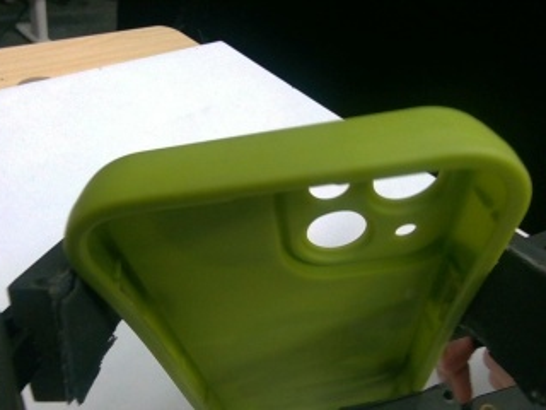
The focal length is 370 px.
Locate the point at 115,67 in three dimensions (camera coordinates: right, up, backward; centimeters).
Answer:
(-16.5, 14.4, -37.8)

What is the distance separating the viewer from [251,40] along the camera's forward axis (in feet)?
3.747

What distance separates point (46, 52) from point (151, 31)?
0.514 ft

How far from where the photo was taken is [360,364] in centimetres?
11.4

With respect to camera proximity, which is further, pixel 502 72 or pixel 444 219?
pixel 502 72

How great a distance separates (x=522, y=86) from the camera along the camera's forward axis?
683 mm

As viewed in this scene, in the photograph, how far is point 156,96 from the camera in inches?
14.38

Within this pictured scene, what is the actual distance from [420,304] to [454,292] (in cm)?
1.4

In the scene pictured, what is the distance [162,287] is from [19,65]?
1.330ft

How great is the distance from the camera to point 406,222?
0.079 meters

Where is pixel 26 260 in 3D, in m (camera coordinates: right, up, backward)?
(-0.146, -0.033, -0.211)

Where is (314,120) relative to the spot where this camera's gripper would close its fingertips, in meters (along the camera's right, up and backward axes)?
(0.045, 0.107, -0.324)

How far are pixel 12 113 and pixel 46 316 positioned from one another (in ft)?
0.975

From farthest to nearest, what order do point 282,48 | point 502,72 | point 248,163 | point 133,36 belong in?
point 282,48 → point 502,72 → point 133,36 → point 248,163

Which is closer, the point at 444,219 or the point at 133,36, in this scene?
the point at 444,219

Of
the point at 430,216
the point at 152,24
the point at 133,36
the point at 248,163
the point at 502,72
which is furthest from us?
the point at 152,24

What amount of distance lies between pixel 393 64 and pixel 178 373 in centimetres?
86.6

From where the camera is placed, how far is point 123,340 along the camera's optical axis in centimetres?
20.0

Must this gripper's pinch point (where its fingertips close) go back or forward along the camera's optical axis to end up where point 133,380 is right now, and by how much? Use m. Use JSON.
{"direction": "forward", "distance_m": 0.074}

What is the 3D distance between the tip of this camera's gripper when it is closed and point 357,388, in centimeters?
6.2

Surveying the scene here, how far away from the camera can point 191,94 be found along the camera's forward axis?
389mm

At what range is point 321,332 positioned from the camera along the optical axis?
0.321 ft

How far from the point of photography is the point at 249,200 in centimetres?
6.8

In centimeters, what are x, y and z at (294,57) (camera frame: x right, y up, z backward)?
(5.8, 40.8, -102.6)

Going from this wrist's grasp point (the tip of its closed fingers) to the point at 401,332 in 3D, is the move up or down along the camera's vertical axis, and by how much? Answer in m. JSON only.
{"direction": "down", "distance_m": 0.027}

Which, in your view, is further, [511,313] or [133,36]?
[133,36]

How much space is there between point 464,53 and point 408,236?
0.784 metres
